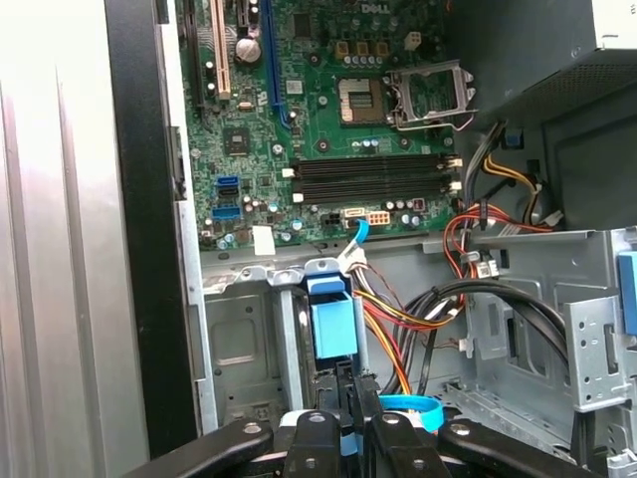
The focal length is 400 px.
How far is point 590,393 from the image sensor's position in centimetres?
21.7

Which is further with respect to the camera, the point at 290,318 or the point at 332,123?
the point at 332,123

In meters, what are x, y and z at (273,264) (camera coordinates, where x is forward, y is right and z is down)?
(0.339, -0.039, 0.017)

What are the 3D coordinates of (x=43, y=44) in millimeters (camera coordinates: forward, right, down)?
(311, -220, -160)

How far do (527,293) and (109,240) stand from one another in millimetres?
319

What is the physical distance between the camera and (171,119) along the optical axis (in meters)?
0.168

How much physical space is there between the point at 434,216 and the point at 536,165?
13.3cm

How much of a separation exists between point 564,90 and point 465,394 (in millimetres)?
254

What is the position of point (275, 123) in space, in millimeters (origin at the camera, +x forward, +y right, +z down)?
(330, -36, -101)

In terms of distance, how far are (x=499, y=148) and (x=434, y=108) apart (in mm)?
83

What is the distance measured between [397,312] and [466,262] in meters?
0.094

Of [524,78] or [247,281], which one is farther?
[524,78]

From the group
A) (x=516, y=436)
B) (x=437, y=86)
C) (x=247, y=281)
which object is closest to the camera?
(x=247, y=281)

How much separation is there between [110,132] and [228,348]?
0.203 metres

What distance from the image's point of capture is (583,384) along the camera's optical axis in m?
0.216

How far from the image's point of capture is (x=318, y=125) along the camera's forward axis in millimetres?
338

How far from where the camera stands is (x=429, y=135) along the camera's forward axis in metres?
0.361

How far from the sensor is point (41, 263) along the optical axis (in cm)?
30.5

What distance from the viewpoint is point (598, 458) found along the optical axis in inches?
8.29

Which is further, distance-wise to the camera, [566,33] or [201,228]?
[201,228]

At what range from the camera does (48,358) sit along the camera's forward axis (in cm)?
30.4

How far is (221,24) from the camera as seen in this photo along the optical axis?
31.2 centimetres

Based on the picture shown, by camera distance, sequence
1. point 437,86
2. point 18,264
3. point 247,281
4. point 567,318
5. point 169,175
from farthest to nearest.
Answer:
point 437,86 → point 18,264 → point 567,318 → point 247,281 → point 169,175
